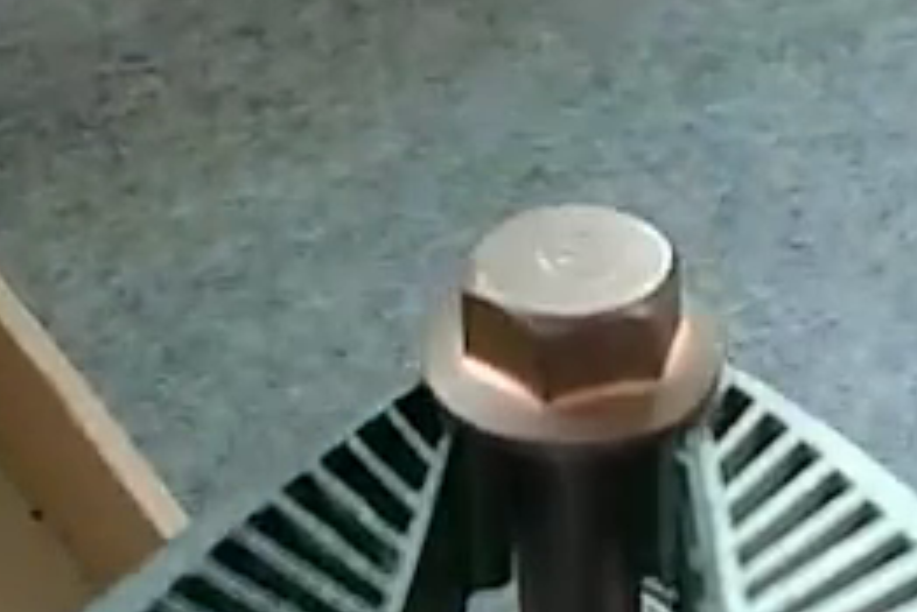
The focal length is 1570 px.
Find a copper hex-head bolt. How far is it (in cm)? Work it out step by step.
Position in the image: (572, 354)
Edges: (518, 599), (608, 210)
Span in the image = √((608 - 518)² + (599 - 210)²) = 399 px
True span ≈ 3.1 cm
Depth = focal length · true span / span in the image = 1570 · 3.1 / 399 = 12.2 cm
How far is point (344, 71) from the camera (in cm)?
41.5
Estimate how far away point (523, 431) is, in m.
0.112
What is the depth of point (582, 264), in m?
0.114
